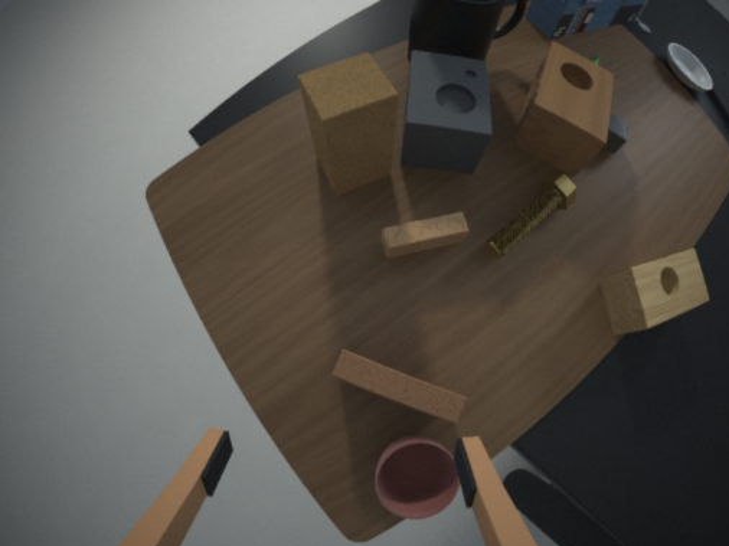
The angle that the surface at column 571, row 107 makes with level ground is 0°.
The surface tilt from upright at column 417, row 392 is 90°.
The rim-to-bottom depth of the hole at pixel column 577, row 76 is 0.015m.
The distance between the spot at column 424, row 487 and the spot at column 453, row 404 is 0.075m.
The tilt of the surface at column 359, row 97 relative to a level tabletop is 1°.
